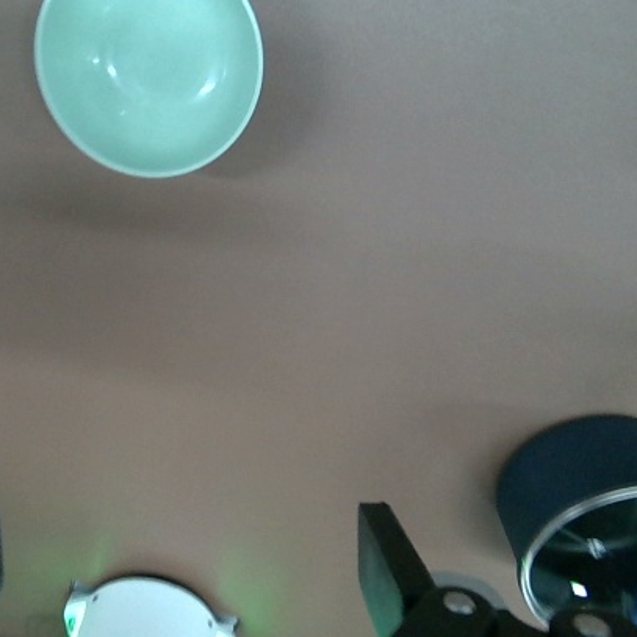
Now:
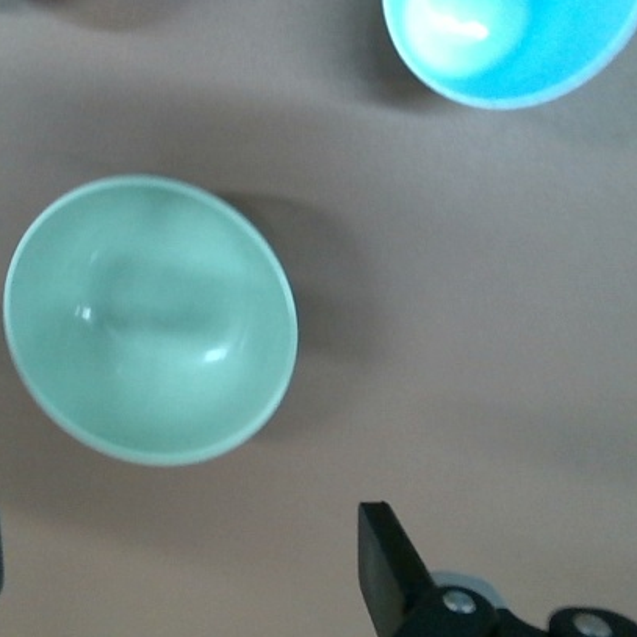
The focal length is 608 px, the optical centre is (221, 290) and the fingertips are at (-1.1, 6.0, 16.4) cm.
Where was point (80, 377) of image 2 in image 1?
[97, 110]
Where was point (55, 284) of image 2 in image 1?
[76, 29]
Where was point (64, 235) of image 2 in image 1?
out of view
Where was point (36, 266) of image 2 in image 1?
[63, 11]
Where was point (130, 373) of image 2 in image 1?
[134, 110]
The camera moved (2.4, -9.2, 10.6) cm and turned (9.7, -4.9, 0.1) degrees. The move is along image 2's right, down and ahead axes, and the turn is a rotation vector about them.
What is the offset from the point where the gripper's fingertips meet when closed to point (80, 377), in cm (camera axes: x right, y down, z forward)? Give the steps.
Same point in image 1: (97, 110)
Lens distortion: small
Corrected for the turn = (97, 110) rotated by (-9.7, 4.9, -0.1) degrees = (154, 219)
Shift in y = 219 − 377 = -158 px
Pixels from centre = 219 − 290 = -71 px
Depth = (focal length × move down − pixels from centre × move ahead) ÷ shift = (608 × (-9.2) − (-71) × 10.6) ÷ (-158) = (-5593.6 − (-752.6)) ÷ (-158) = -4841 ÷ (-158) = 30.6 cm
Right of the camera = (x − centre x) × depth ÷ focal length = (80 − 221) × 30.6 ÷ 608 = -7.1 cm
Down from the camera = (y − centre y) × depth ÷ focal length = (377 − 290) × 30.6 ÷ 608 = 4.4 cm
Offset = (right, down, depth) − fingertips = (-7.1, 4.4, 30.6) − (-1.1, 6.0, 16.4) = (-6.0, -1.6, 14.2) cm
Would closing now pinch that exact spot? no
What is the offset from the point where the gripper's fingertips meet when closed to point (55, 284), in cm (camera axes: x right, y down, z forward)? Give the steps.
Same point in image 1: (76, 29)
Lens distortion: small
Corrected for the turn = (76, 29) rotated by (-9.7, 4.9, -0.1) degrees = (136, 147)
Shift in y = 147 − 284 = -137 px
Pixels from centre = 147 − 290 = -143 px
Depth = (focal length × move down − pixels from centre × move ahead) ÷ shift = (608 × (-9.2) − (-143) × 10.6) ÷ (-137) = (-5593.6 − (-1515.8)) ÷ (-137) = -4077.8 ÷ (-137) = 29.8 cm
Right of the camera = (x − centre x) × depth ÷ focal length = (55 − 221) × 29.8 ÷ 608 = -8.1 cm
Down from the camera = (y − centre y) × depth ÷ focal length = (284 − 290) × 29.8 ÷ 608 = -0.3 cm
Offset = (right, down, depth) − fingertips = (-8.1, -0.3, 29.8) − (-1.1, 6.0, 16.4) = (-7.0, -6.3, 13.4) cm
Would closing now pinch that exact spot? no
